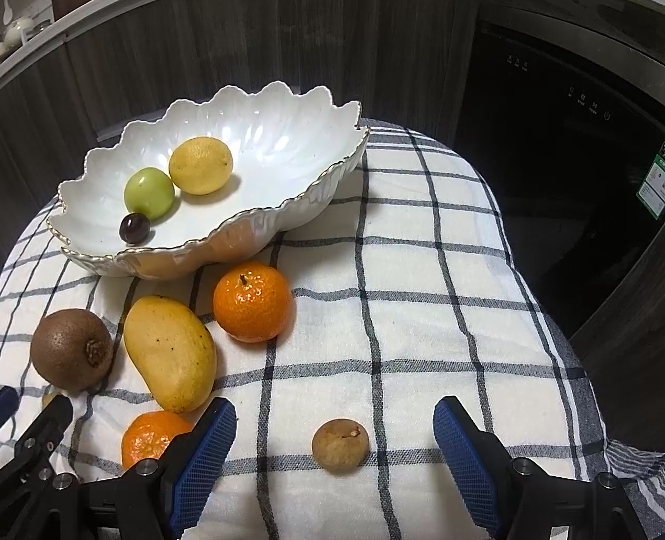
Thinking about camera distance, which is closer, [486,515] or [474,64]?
[486,515]

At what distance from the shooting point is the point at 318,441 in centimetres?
13.2

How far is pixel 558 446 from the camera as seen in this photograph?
13.4 cm

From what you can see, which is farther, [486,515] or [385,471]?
[385,471]

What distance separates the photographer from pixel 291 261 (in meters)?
0.233

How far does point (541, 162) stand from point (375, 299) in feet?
1.529

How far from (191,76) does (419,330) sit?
0.798 metres

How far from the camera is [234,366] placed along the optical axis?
0.589 ft

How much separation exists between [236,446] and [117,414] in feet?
0.274

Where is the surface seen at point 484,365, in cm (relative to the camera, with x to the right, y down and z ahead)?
(9.2, 5.5, 17.4)

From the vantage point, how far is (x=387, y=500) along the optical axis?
0.126m

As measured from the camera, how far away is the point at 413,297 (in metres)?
0.210

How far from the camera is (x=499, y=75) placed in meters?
0.515

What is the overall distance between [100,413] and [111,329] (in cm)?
6.6

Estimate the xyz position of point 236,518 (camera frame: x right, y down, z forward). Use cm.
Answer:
(-4.8, 11.9, 11.8)

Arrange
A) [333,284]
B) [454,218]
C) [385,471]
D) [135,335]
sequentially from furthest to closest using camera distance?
[454,218]
[333,284]
[135,335]
[385,471]

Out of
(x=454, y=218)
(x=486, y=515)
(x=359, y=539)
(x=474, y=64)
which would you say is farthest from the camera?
(x=474, y=64)

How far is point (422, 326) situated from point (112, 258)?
0.196m

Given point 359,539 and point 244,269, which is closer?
point 359,539

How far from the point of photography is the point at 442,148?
361mm

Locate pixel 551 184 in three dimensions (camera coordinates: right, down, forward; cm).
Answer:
(36.3, -15.7, 44.0)

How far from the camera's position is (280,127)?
1.085 ft

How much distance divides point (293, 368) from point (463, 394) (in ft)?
0.326
